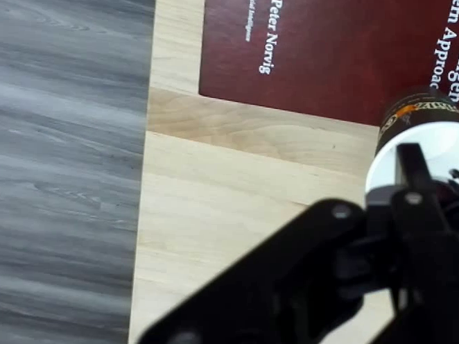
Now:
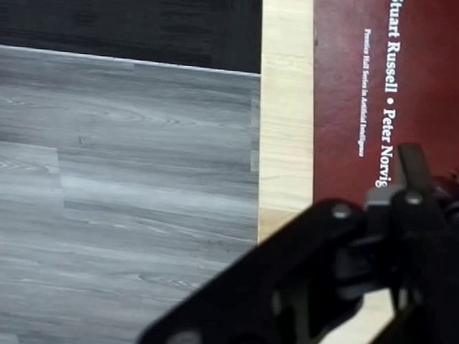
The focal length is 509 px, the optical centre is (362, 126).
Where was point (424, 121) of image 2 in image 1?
[308, 14]
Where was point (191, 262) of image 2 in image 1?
[92, 175]
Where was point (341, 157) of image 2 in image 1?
[229, 40]
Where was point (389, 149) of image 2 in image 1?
[274, 37]
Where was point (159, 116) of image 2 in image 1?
[67, 20]
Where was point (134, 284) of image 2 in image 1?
[28, 193]
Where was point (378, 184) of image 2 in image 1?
[261, 69]
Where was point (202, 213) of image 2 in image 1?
[107, 127]
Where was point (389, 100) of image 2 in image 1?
out of view
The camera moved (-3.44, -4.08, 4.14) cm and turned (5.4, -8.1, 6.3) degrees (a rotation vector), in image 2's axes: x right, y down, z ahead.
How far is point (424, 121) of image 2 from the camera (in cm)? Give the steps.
Same point in image 1: (308, 14)
Lens distortion: small
Corrected for the turn = (308, 14) rotated by (-5.4, 8.1, -6.3) degrees = (371, 66)
Disparity in y = 66 - 121 = -55 px
Pixels from centre = 66 - 126 = -60 px
Depth = (focal length · move down - pixels from centre · move ahead) / disparity = (509 · (-4.08) - (-60) · 4.14) / (-55) = (-2076.72 - (-248.4)) / (-55) = -1828.32 / (-55) = 33.2 cm
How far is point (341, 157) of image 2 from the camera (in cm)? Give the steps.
Same point in image 1: (229, 40)
Lens distortion: small
Corrected for the turn = (229, 40) rotated by (-5.4, 8.1, -6.3) degrees = (299, 101)
Disparity in y = 101 - 157 = -56 px
Pixels from centre = 101 - 126 = -25 px
Depth = (focal length · move down - pixels from centre · move ahead) / disparity = (509 · (-4.08) - (-25) · 4.14) / (-56) = (-2076.72 - (-103.5)) / (-56) = -1973.22 / (-56) = 35.2 cm
